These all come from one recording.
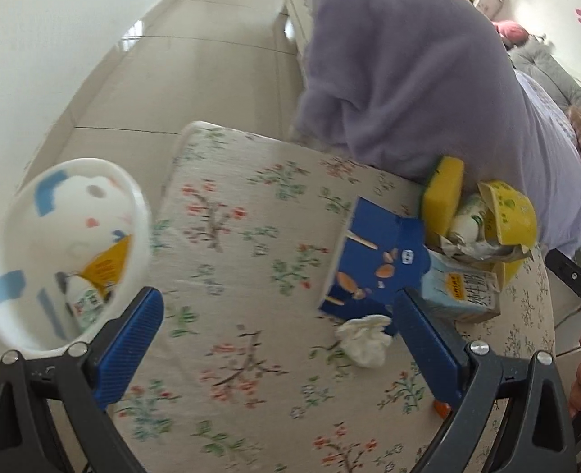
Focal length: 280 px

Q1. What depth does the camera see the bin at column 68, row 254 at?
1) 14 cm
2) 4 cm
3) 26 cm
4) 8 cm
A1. 3)

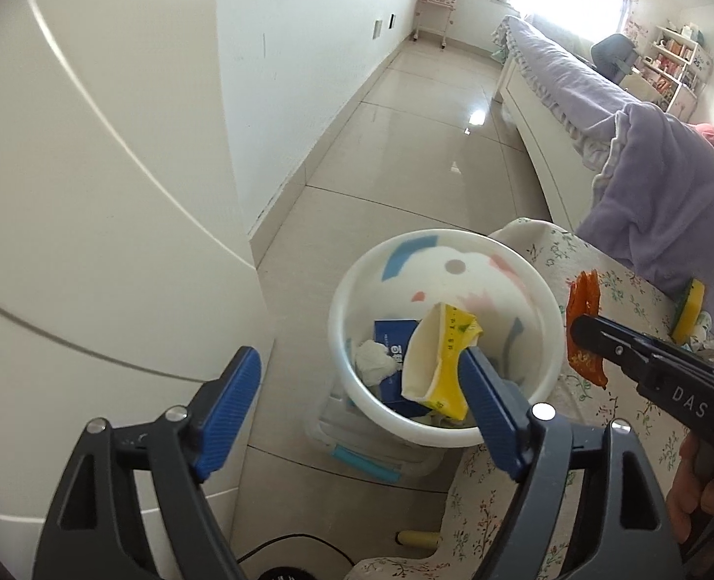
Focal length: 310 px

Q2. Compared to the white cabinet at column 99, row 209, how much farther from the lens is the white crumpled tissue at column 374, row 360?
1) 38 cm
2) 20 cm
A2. 2)

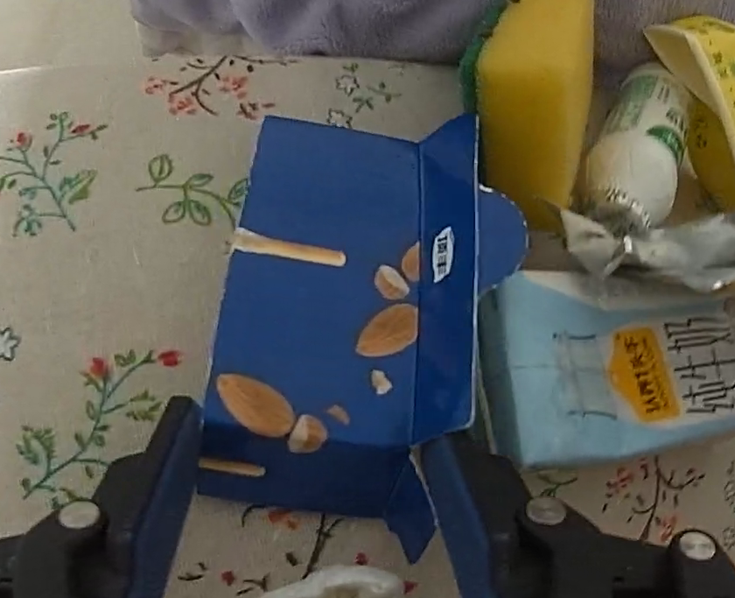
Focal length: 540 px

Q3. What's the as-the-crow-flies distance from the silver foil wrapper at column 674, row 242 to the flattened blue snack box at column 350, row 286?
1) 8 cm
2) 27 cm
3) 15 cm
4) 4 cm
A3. 1)

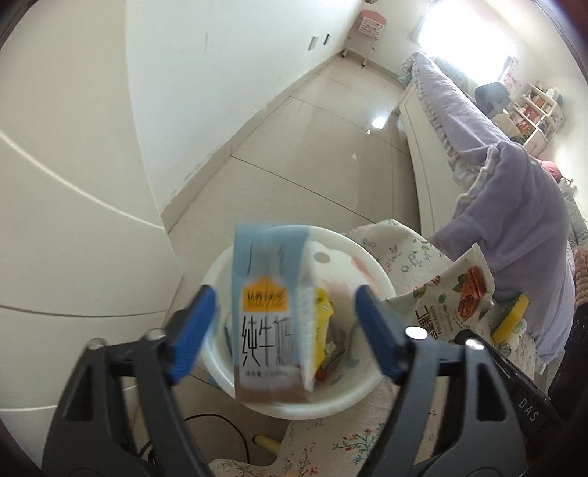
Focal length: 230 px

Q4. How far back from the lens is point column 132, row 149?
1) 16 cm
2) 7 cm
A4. 1)

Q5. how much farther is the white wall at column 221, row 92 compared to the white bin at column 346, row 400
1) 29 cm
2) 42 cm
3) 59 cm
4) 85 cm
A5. 1)

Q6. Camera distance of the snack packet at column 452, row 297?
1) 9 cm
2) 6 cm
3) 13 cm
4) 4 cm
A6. 3)

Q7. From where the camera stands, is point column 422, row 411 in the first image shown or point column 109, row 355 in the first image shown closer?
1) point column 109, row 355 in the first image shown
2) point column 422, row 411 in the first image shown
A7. 1)

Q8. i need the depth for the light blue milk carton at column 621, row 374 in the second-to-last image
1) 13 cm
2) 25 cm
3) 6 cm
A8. 1)

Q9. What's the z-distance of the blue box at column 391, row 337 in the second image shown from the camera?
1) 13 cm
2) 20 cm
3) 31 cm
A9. 3)

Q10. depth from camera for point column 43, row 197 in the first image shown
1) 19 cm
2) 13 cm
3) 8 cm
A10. 1)

